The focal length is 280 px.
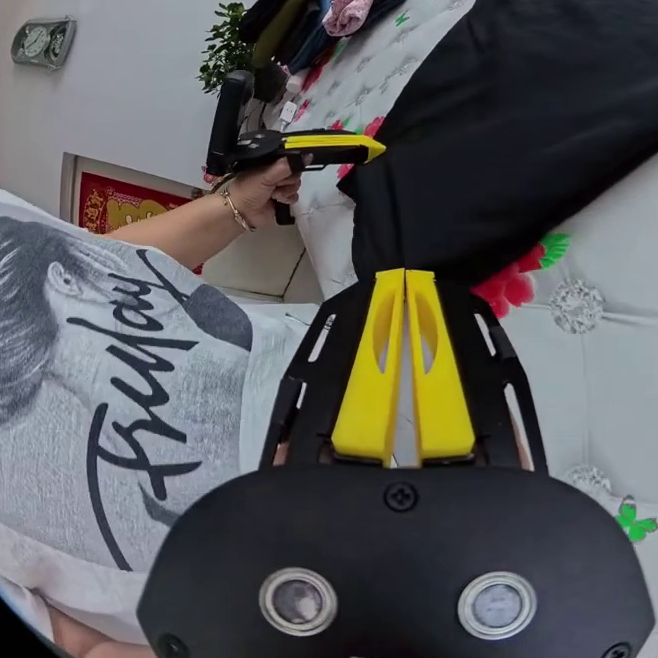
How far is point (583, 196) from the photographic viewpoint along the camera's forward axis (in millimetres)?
138

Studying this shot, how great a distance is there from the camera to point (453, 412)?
66 mm

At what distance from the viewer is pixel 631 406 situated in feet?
0.368

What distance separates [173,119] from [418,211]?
186.7 centimetres

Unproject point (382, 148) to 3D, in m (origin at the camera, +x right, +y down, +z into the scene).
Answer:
(0.062, -0.234, 0.316)

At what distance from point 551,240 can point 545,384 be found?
4.46 inches

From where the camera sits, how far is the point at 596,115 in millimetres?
105

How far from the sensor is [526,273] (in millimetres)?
186

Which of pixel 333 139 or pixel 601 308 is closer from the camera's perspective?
pixel 601 308

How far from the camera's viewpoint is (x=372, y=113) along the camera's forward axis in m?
0.394

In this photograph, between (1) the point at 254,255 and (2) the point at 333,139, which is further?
(1) the point at 254,255

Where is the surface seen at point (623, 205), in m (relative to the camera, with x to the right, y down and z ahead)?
(0.204, -0.079, 0.112)

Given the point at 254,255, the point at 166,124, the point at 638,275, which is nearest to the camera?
the point at 638,275

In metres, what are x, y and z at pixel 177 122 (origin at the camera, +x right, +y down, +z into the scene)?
(-1.004, -1.172, 1.330)

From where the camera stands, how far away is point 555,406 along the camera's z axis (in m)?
0.160

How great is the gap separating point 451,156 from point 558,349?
8.16 inches

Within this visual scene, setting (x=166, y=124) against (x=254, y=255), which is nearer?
(x=166, y=124)

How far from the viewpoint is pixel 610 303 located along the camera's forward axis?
128 mm

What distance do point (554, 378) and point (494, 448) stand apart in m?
0.163

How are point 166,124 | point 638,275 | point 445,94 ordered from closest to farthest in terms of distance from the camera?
point 638,275 < point 445,94 < point 166,124

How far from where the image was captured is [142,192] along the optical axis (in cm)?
176.4

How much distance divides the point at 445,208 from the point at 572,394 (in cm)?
19.3

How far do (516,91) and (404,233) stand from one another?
190mm
